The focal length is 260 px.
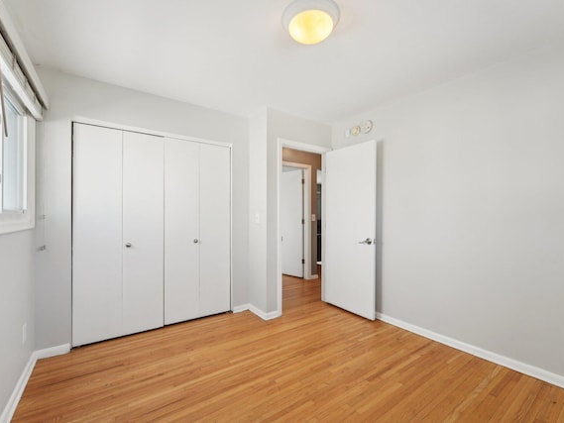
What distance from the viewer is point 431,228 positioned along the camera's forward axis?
8.53 ft

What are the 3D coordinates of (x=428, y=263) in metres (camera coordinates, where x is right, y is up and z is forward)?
(1.45, -0.51, 2.61)

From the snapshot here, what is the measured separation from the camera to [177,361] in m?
2.19

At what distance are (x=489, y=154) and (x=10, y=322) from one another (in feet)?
12.1

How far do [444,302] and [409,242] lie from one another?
0.64 metres

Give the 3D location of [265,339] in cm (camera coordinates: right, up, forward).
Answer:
(-16, -125, 257)

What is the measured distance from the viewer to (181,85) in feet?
8.38

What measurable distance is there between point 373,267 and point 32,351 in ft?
10.4

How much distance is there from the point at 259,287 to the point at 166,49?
8.29 ft

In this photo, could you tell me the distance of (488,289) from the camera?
2218 mm

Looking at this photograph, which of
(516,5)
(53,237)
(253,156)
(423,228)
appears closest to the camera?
(516,5)

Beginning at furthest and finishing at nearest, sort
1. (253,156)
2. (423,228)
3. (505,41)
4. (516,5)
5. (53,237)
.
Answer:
(253,156), (423,228), (53,237), (505,41), (516,5)

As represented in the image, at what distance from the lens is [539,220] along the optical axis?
1.97 meters

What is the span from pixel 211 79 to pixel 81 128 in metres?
1.25

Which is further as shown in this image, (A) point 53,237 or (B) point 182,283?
(B) point 182,283

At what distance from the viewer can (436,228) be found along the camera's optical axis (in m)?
2.56

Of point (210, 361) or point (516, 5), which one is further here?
point (210, 361)

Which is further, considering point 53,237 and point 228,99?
point 228,99

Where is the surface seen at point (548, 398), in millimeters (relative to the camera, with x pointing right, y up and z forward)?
(1776, -1249, 1758)

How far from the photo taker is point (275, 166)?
3129 mm

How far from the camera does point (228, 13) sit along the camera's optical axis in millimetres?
1639

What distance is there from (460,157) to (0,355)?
358cm

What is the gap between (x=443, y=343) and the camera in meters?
2.48
